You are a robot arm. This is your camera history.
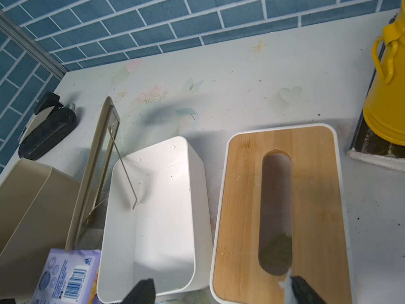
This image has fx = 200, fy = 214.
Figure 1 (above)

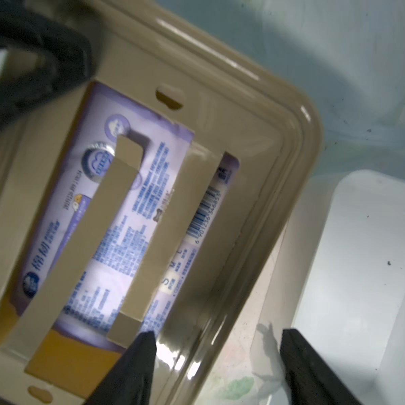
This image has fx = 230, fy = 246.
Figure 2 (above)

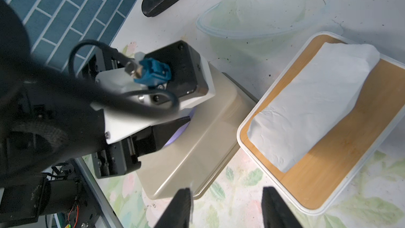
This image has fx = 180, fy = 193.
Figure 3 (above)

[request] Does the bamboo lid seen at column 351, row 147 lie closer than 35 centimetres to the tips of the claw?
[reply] yes
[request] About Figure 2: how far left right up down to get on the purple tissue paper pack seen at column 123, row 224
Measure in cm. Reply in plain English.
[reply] Translate 4.8 centimetres to the left and 2.7 centimetres up.
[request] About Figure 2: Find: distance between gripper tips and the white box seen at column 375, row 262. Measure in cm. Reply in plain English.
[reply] I estimate 18.5 centimetres.
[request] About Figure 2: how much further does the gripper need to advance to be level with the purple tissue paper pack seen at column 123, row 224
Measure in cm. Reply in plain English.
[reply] Approx. 4.2 centimetres.
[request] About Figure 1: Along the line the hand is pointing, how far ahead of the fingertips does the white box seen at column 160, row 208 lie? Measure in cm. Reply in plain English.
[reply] That'd be 19.5 centimetres.
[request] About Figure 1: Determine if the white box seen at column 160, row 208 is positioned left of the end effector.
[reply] yes
